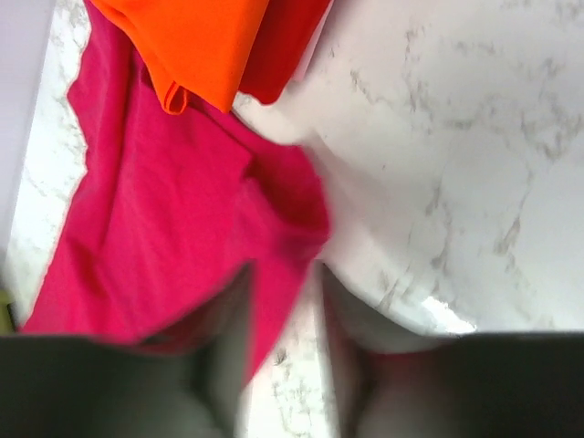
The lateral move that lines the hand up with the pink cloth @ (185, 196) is 3.0 inches to the left.
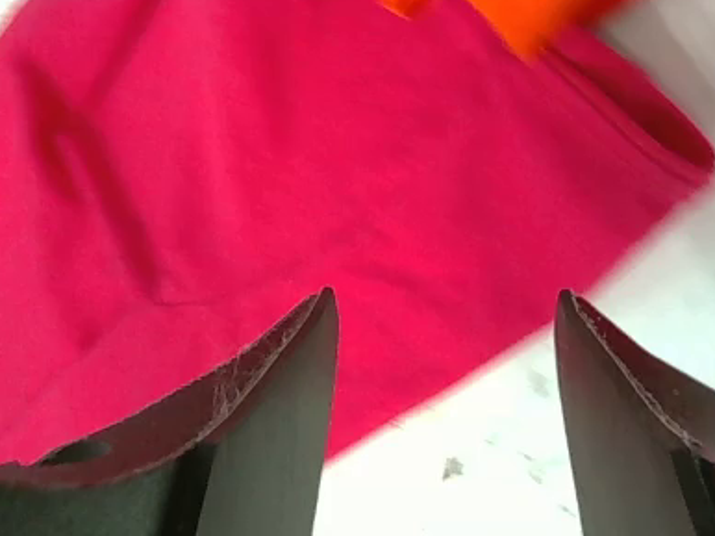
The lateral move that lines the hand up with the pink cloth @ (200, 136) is 4.4 inches to the left.
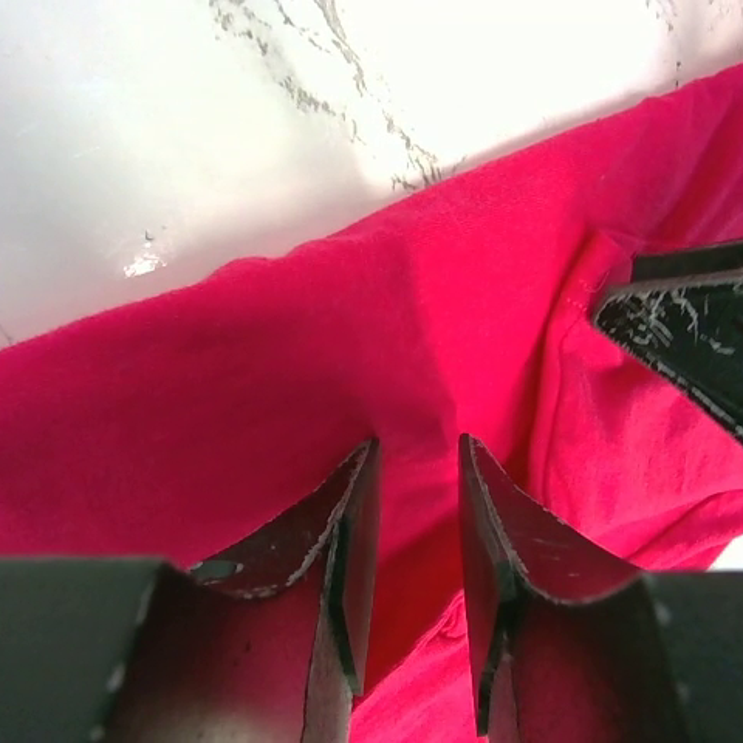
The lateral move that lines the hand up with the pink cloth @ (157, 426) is 1.8 inches to the left.
